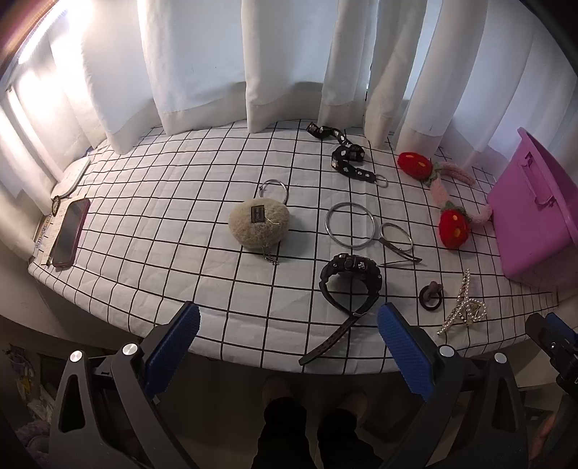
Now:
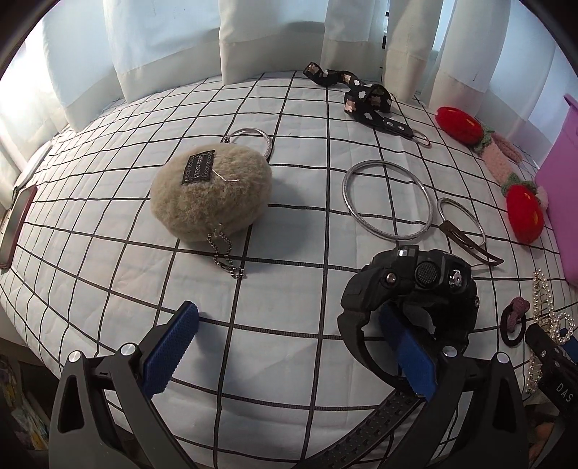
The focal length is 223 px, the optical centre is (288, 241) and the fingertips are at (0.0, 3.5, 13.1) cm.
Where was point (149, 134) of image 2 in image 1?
[202, 174]
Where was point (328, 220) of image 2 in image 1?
[317, 238]
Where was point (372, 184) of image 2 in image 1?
[342, 217]
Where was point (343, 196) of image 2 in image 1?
[325, 224]
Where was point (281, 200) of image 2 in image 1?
[293, 227]
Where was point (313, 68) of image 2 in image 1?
[312, 127]
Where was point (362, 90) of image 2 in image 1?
[344, 149]
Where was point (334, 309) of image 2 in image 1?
[318, 278]
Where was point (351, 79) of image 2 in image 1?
[338, 135]
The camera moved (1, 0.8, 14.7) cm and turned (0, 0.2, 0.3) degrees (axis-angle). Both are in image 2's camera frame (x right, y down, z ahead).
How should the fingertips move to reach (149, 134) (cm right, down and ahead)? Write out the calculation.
Match in image 1: (202, 174)
Lens distortion: too large to triangulate
Depth by eye ≈ 19.2 cm
Right of the camera ≈ -15.6 cm
Down from the camera ≈ -11.9 cm
Offset = (right, down, depth) − fingertips = (-15.6, -11.9, 19.2) − (0.0, 3.5, 13.1) = (-15.6, -15.4, 6.1) cm
Would closing now pinch that exact spot? no
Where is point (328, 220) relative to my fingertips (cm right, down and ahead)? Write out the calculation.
Match in image 1: (317, 238)
Lens distortion: too large to triangulate
Depth by eye ≈ 13.6 cm
Right of the camera = (x − centre x) × depth ÷ focal length = (328 − 288) × 13.6 ÷ 223 = 2.4 cm
Down from the camera = (y − centre y) × depth ÷ focal length = (220 − 241) × 13.6 ÷ 223 = -1.3 cm
Offset = (right, down, depth) − fingertips = (2.4, -1.3, 13.6) − (0.0, 3.5, 13.1) = (2.4, -4.8, 0.5) cm
Would closing now pinch that exact spot? no
